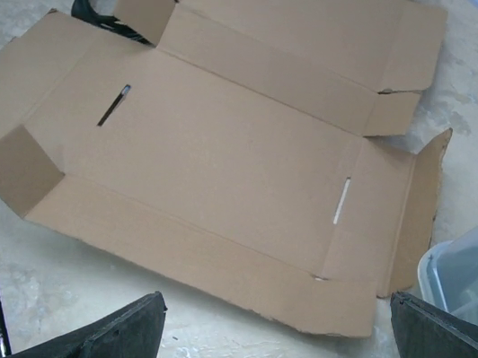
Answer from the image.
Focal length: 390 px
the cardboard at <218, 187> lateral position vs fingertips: 0.062 metres to the left
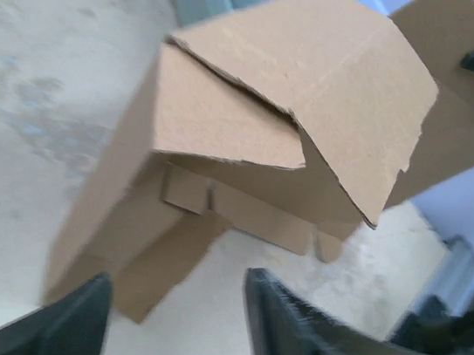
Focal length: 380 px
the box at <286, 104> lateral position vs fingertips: 0.049 metres to the right
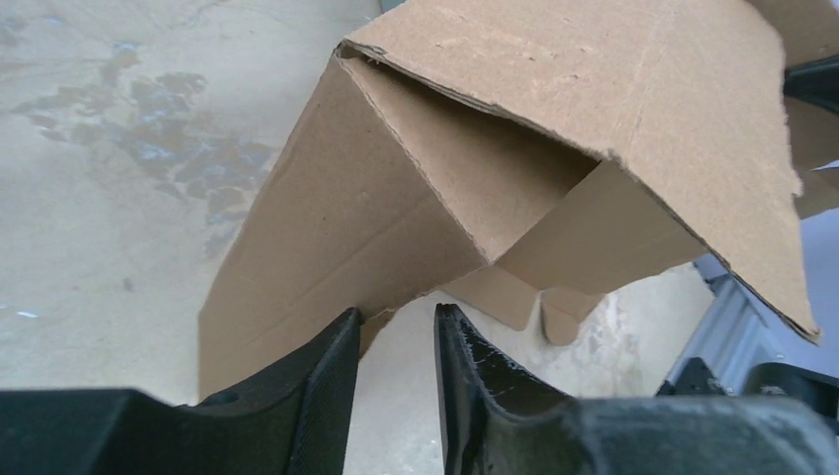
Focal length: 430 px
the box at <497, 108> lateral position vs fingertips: 0.024 metres to the right
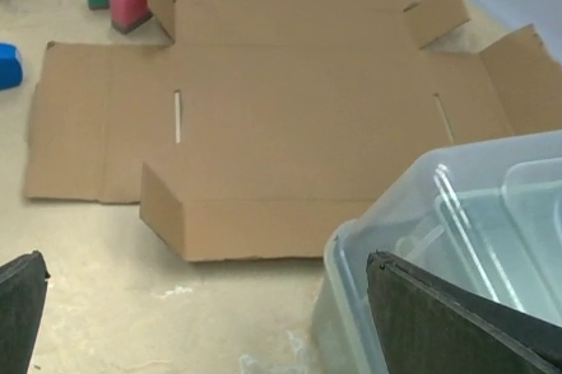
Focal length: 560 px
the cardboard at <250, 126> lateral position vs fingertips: 0.035 metres to the right
